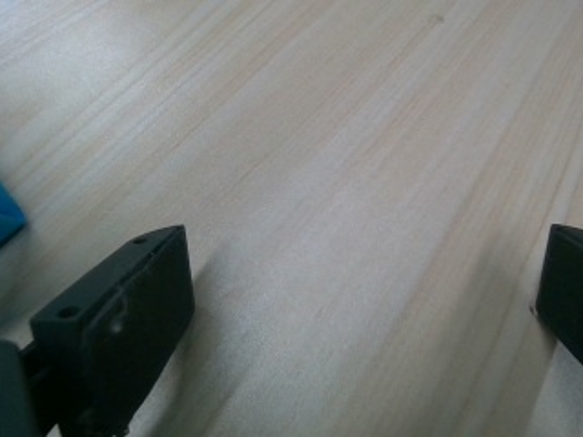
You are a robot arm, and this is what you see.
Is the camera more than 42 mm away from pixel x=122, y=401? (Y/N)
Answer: Y
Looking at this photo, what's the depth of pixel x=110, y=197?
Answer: I'd estimate 120 mm.
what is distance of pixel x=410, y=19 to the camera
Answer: 149 mm, roughly.
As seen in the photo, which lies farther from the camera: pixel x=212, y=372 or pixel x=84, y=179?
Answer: Pixel x=84, y=179 sits farther back.
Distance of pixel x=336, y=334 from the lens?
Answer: Looks like 96 mm.
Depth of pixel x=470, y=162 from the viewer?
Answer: About 116 mm.
